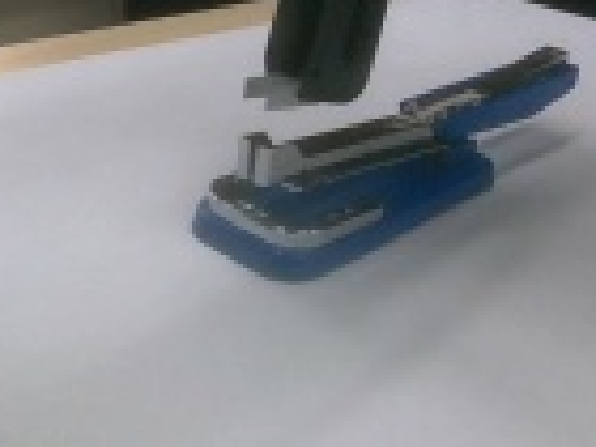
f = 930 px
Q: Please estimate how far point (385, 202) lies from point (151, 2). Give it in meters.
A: Approximately 1.396 m.
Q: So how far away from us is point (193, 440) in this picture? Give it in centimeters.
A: Approximately 24.0 cm.
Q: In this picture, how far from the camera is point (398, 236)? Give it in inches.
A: Approximately 13.6 in.
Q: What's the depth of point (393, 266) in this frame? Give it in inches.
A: Approximately 13.0 in.
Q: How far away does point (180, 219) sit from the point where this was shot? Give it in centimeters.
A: Approximately 34.6 cm.
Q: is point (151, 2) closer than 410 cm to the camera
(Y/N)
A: Y.
